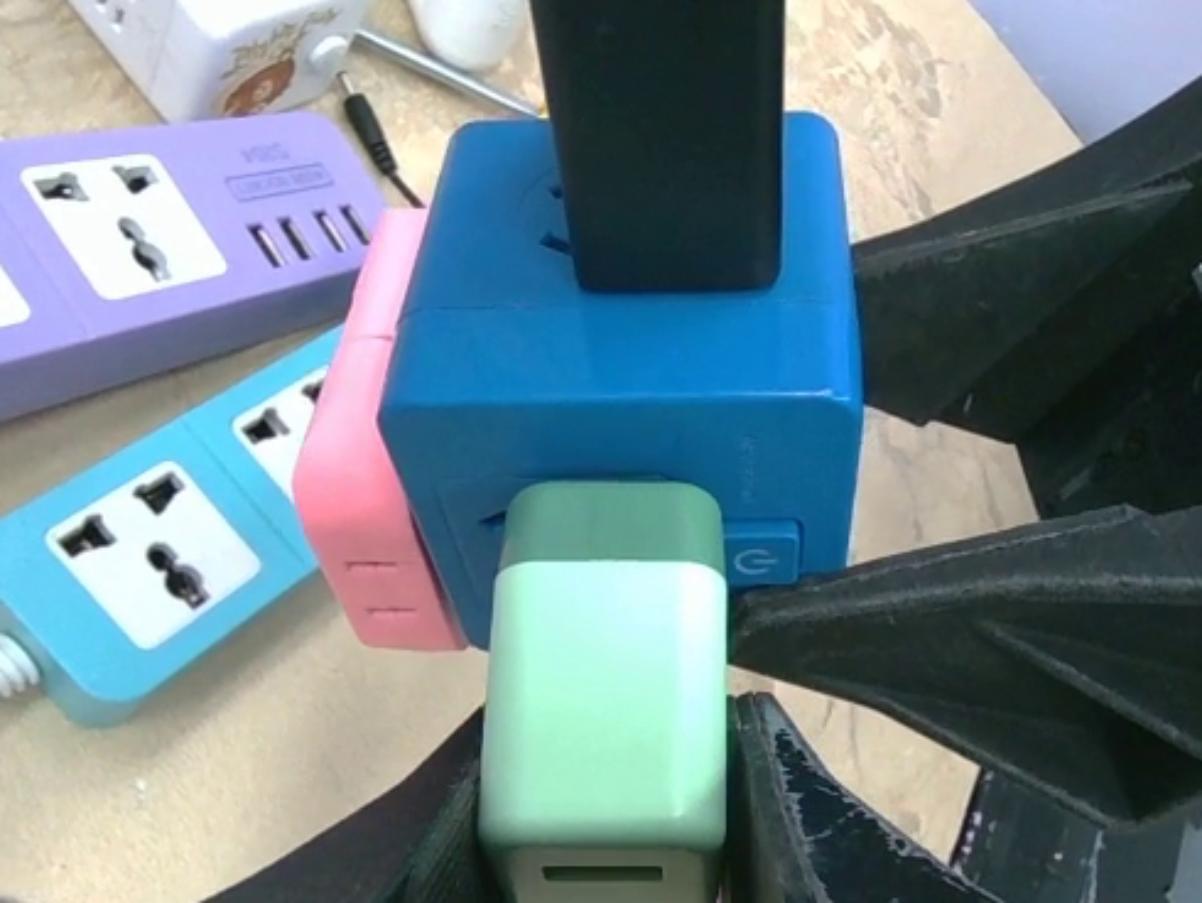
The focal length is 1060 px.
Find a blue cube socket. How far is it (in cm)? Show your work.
Position in the image: (558, 384)
Edge pixels: (384, 393), (860, 353)
Apparent span = √((860 − 384)² + (393 − 353)²) = 478 px
True span ≈ 5.6 cm
Distance = focal length × true span / apparent span = 1060 × 5.6 / 478 = 12.4 cm
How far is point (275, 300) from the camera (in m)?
0.27
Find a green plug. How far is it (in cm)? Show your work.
Position in the image: (609, 636)
Edge pixels: (488, 706), (724, 711)
Apparent span = √((724 − 488)² + (711 − 706)²) = 236 px
True span ≈ 2.5 cm
Distance = focal length × true span / apparent span = 1060 × 2.5 / 236 = 11.2 cm
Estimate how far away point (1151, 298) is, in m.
0.19
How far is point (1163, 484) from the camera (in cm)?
18.8
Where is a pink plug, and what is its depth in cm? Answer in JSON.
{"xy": [349, 487], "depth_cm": 13.7}
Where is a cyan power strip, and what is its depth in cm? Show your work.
Position in the image: (123, 572)
Edge pixels: (139, 442), (242, 623)
Apparent span = √((242 − 139)² + (623 − 442)²) = 208 px
True span ≈ 4.8 cm
Distance = focal length × true span / apparent span = 1060 × 4.8 / 208 = 24.5 cm
